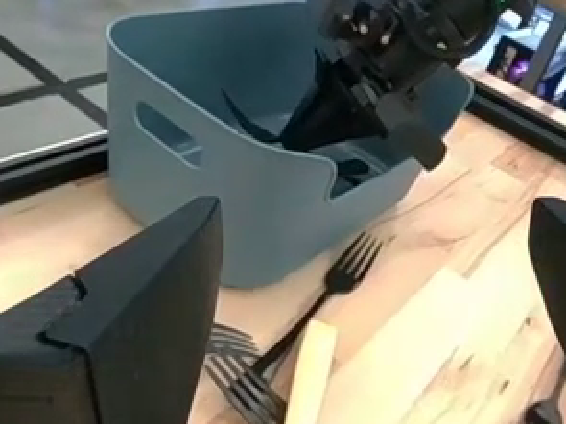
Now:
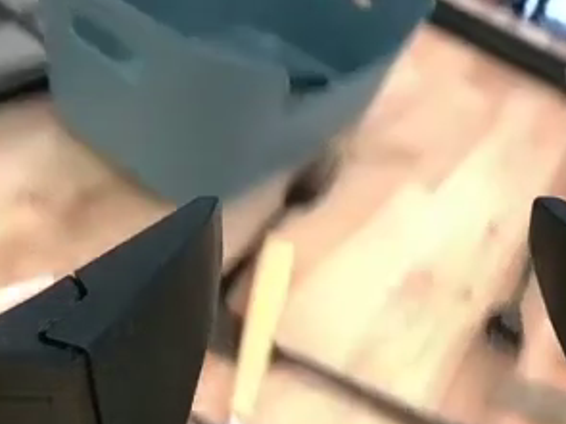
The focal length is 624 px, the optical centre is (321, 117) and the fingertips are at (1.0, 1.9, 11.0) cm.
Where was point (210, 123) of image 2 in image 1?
[261, 210]
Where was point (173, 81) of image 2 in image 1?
[228, 169]
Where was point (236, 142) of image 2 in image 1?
[284, 229]
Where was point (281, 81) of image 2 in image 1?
[330, 174]
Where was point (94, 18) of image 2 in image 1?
[157, 107]
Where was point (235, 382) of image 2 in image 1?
out of view
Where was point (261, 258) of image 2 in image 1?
[303, 338]
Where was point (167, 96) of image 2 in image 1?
[222, 183]
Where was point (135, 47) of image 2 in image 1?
[193, 135]
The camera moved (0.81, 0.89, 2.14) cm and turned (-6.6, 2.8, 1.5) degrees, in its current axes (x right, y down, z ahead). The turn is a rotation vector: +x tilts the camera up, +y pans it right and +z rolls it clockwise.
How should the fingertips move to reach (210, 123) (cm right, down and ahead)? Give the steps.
Same point in image 1: (261, 210)
Lens distortion: small
Without the rotation = (261, 210) rotated by (6.6, -2.8, -1.5) degrees = (232, 140)
Disparity in x = 232 - 210 = 22 px
Pixels from centre = 232 - 321 = -89 px
Depth = (focal length * move right - pixels from centre * move ahead) / disparity = (624 * 0.81 - (-89) * 2.14) / 22 = (505.44 - (-190.46)) / 22 = 695.9 / 22 = 31.6 cm
Right of the camera = (x - centre x) * depth / focal length = (210 - 321) * 31.6 / 624 = -5.6 cm
Down from the camera = (y - centre y) * depth / focal length = (123 - 117) * 31.6 / 624 = 0.3 cm
From the fingertips = (right, down, depth) - fingertips = (-5.6, 0.3, 31.6) - (1.0, 1.9, 11.0) = (-6.6, -1.6, 20.6) cm
Would the fingertips close on that exact spot? no
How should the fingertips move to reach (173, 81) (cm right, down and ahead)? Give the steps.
Same point in image 1: (228, 169)
Lens distortion: small
Without the rotation = (228, 169) rotated by (6.6, -2.8, -1.5) degrees = (197, 100)
Disparity in x = 197 - 173 = 24 px
Pixels from centre = 197 - 321 = -124 px
Depth = (focal length * move right - pixels from centre * move ahead) / disparity = (624 * 0.81 - (-124) * 2.14) / 24 = (505.44 - (-265.36)) / 24 = 770.8 / 24 = 32.1 cm
Right of the camera = (x - centre x) * depth / focal length = (173 - 321) * 32.1 / 624 = -7.6 cm
Down from the camera = (y - centre y) * depth / focal length = (81 - 117) * 32.1 / 624 = -1.9 cm
From the fingertips = (right, down, depth) - fingertips = (-7.6, -1.9, 32.1) - (1.0, 1.9, 11.0) = (-8.6, -3.8, 21.1) cm
Would the fingertips close on that exact spot? no
